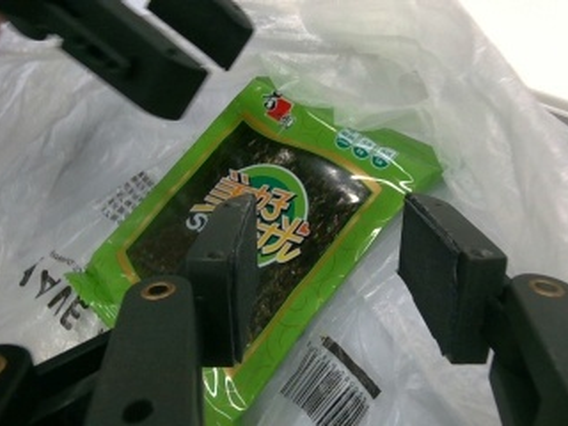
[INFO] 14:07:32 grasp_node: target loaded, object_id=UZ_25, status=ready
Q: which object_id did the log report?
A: object_id is UZ_25
Q: How far off is pixel x=494, y=323 from whoever took this picture in centimeters? No need to be exact. Reply in plain English.
A: Judging by eye, pixel x=494, y=323 is 7 centimeters from the camera.
Q: Would you say pixel x=549, y=189 lies more than 8 centimeters from where the camera is? Write 1 for yes and 0 for no.
A: 1
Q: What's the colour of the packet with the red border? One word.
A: Green
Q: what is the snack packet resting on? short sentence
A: The packet is resting on a crinkled plastic bag.
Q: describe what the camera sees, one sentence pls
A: Black gripper fingers are positioned around a shiny snack packet with Asian lettering, lying on crinkled whitish plastic with printed barcodes.
Q: Pixel x=57, y=18 or the packet near x=270, y=220, which one's closer? Reply in plain English.
A: Of the packet near x=270, y=220 and pixel x=57, y=18, the one in front from the camera's view is pixel x=57, y=18.
